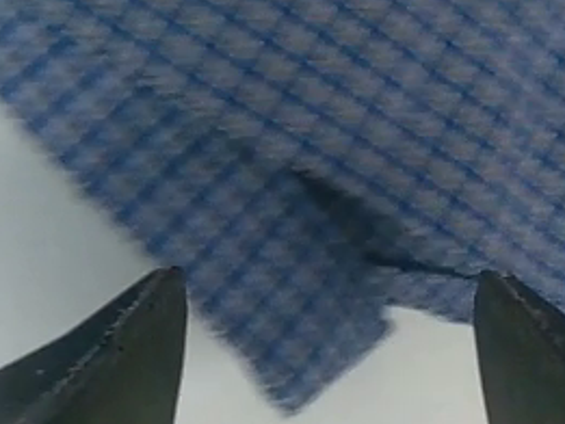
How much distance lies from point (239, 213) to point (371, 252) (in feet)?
0.117

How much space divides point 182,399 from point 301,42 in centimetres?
10.7

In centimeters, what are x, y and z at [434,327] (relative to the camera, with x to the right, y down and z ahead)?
(4.8, 3.6, 26.6)

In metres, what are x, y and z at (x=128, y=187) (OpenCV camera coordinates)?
(-0.037, -0.006, 0.208)

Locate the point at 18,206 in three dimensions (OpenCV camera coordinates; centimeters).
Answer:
(-6.6, -0.1, 21.7)

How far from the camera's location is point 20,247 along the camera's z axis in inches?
8.63

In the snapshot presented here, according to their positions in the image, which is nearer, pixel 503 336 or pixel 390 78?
pixel 503 336

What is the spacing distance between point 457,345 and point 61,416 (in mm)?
200

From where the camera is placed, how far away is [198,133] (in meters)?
0.208

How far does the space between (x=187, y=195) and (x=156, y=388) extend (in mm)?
86

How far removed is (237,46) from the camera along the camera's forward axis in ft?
0.652

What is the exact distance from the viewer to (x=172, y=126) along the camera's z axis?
0.678 ft

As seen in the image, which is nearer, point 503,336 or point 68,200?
point 503,336

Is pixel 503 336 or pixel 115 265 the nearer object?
pixel 503 336

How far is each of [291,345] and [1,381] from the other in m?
0.123

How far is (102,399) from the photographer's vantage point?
0.333 ft

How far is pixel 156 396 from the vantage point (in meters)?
0.129

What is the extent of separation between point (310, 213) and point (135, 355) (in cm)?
10.5

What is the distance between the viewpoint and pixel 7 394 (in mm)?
94

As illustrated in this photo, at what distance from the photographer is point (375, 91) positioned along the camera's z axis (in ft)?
0.670

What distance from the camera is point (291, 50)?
20.0 centimetres
